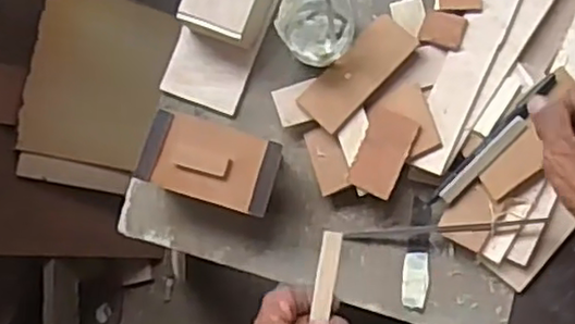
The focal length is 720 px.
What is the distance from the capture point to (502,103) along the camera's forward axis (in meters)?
0.59

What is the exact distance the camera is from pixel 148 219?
660 mm

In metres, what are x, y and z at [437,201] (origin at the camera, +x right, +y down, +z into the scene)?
(0.127, 0.033, 0.595)

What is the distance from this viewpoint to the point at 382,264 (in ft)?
2.03

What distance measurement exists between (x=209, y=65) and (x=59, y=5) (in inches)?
19.07

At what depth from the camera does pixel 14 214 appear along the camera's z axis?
1.06 meters

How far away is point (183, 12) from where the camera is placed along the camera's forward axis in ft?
2.05

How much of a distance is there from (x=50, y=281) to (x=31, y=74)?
12.02 inches

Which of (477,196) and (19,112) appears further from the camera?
(19,112)

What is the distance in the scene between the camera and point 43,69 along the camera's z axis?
1.04m

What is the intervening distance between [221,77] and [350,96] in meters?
0.12

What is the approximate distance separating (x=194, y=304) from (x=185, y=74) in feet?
2.21

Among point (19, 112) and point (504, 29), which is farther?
point (19, 112)

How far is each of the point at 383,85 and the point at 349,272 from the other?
165 mm

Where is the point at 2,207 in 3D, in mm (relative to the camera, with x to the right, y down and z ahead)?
(-392, 61, 1043)

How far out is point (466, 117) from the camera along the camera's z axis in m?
0.59

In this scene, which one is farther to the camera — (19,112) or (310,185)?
(19,112)

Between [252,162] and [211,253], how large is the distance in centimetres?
10.1

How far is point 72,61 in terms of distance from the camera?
41.40 inches

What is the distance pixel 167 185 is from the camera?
61.5cm

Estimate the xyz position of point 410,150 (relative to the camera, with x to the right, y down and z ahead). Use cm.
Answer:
(10.4, -1.0, 59.4)
